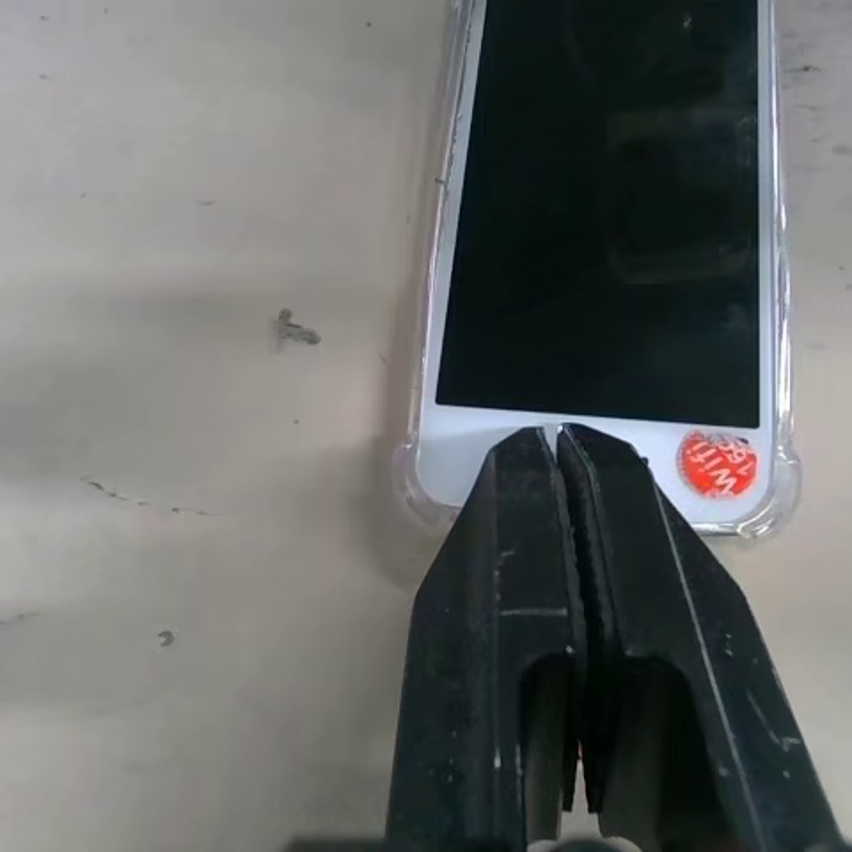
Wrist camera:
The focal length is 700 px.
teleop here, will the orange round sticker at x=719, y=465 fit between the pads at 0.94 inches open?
yes
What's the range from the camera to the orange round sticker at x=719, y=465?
Approximately 111 millimetres.
